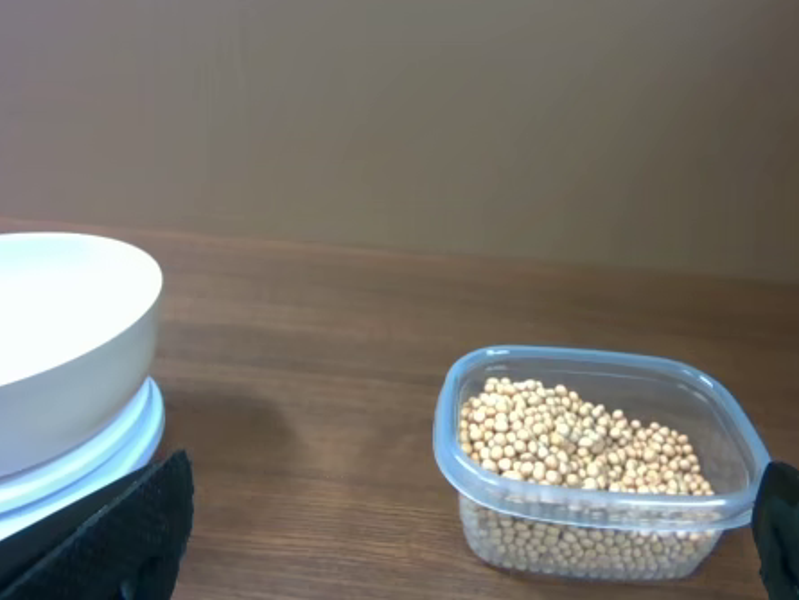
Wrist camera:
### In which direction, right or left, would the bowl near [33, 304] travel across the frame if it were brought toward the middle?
Right.

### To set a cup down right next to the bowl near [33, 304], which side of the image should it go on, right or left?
Left.

